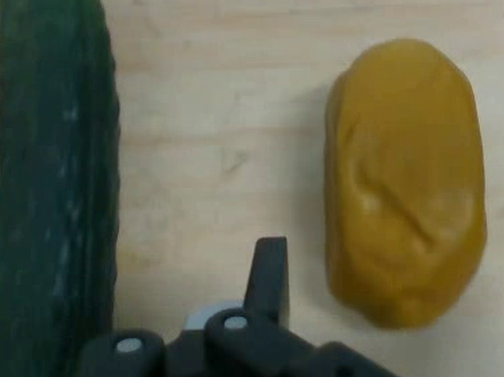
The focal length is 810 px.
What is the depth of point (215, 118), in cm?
30.2
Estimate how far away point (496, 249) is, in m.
0.286
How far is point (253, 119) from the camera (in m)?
0.302
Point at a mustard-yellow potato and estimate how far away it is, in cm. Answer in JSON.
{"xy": [408, 182], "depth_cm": 23.6}
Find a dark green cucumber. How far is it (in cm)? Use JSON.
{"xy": [52, 194], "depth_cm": 25.3}
